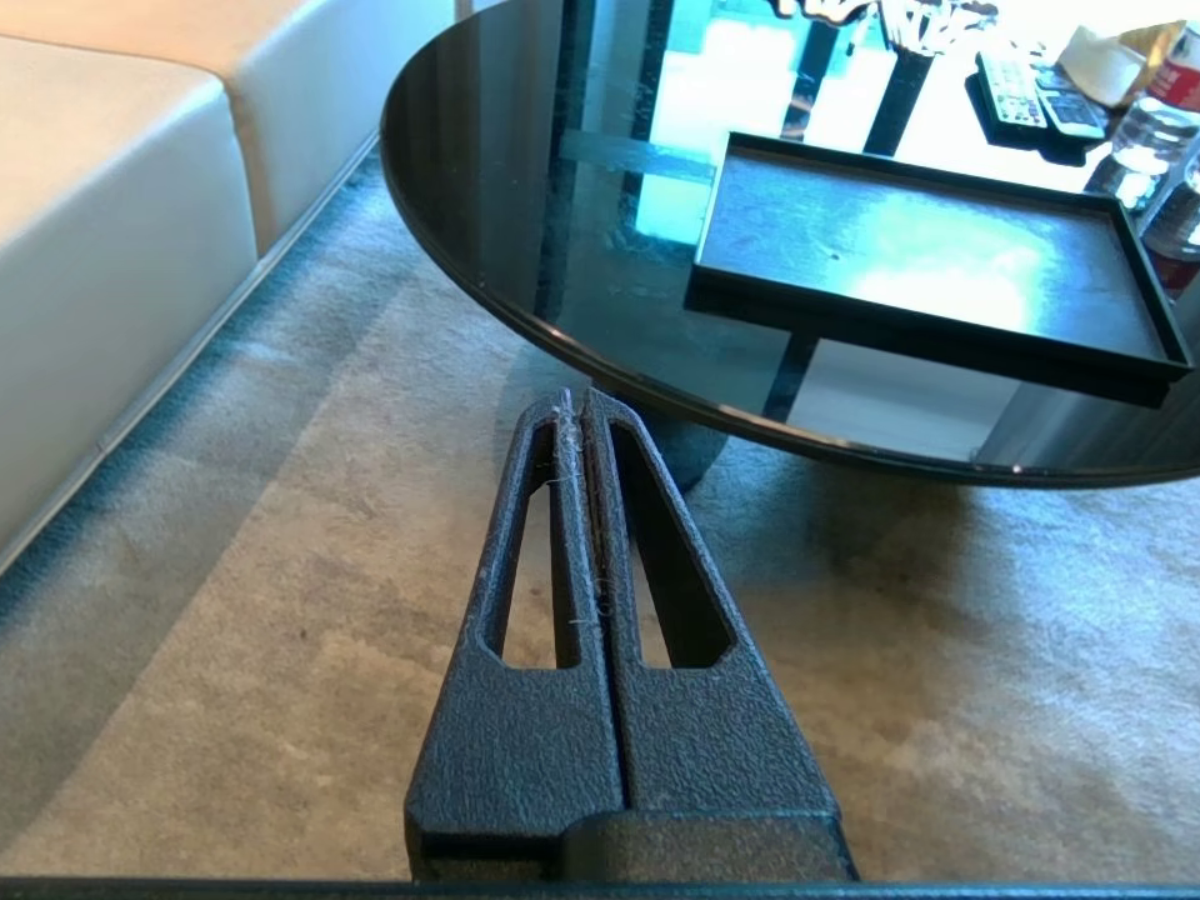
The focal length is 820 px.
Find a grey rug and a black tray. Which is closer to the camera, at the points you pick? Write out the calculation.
Grey rug: pixel (1031, 645), depth ≈ 94.2 cm
Black tray: pixel (975, 273), depth ≈ 66.6 cm
Compare the depths: 66.6 < 94.2
Closer to the camera: black tray
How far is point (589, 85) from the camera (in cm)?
88.6
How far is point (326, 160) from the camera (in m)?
1.277
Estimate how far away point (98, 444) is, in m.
0.898
